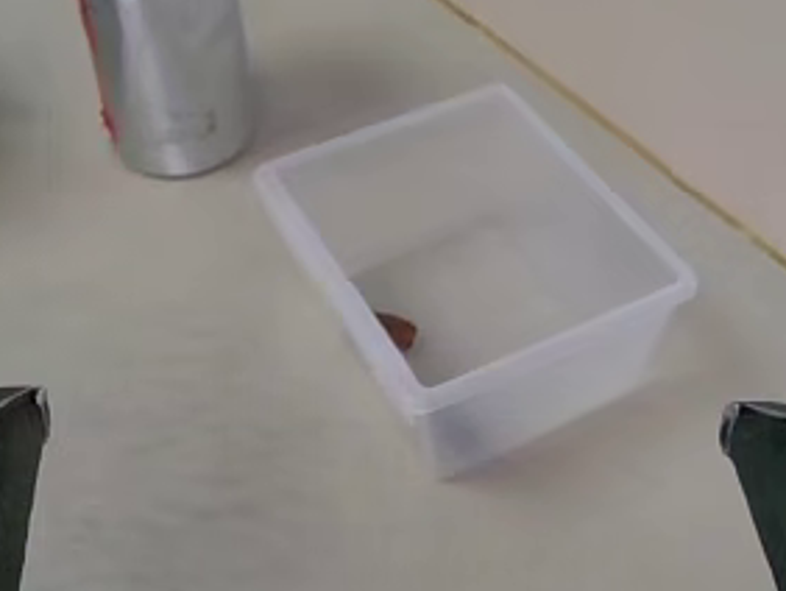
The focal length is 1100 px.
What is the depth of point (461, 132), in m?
0.32
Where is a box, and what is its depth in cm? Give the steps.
Location: (447, 216)
Endpoints: (399, 117), (587, 407)
Apparent size = sqrt((587 - 399)^2 + (407 - 117)^2) = 346 px
Physical size: about 9.8 cm
Depth = focal length * physical size / apparent size = 1100 * 9.8 / 346 = 31.2 cm
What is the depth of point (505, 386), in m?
0.26
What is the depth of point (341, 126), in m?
0.38
